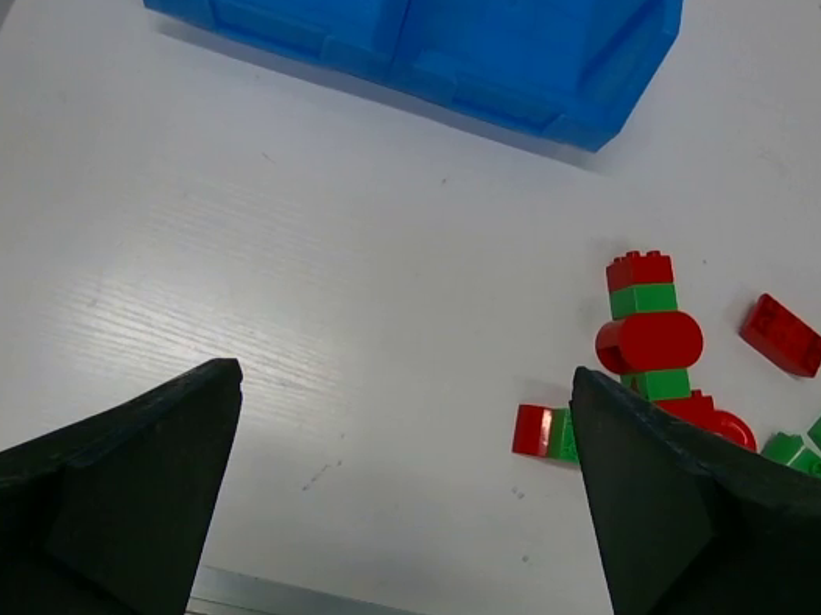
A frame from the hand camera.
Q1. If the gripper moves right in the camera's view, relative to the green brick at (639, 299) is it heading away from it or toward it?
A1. toward it

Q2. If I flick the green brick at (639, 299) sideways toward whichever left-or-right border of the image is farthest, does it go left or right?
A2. left

